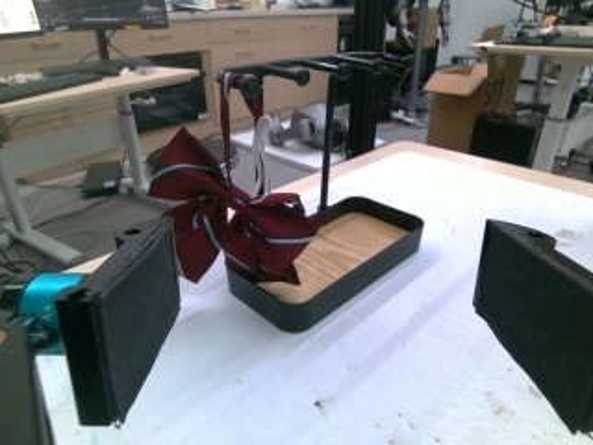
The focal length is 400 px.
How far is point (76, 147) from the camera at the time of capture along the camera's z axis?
1746 mm

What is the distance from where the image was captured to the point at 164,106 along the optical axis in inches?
105.36

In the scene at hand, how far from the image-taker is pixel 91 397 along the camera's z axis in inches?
2.67

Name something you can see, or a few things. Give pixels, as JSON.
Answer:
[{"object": "bow tie", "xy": [230, 223]}]

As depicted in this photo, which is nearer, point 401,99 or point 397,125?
point 397,125

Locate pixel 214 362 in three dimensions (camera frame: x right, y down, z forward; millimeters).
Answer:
(-61, 104, 296)

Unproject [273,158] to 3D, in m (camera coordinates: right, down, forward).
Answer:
(-0.147, -0.402, 2.532)

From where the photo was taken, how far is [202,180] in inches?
11.49

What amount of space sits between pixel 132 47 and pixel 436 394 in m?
2.596

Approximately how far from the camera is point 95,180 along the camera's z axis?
2158 millimetres

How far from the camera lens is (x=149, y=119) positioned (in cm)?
262.7

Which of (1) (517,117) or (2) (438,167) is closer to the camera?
(2) (438,167)

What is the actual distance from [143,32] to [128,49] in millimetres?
136

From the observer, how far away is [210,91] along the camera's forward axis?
2.838 m

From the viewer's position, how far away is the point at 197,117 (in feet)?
9.380

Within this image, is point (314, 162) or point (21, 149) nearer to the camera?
point (21, 149)

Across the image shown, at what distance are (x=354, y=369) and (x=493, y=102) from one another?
232.4 cm

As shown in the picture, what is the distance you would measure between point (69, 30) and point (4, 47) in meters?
0.661
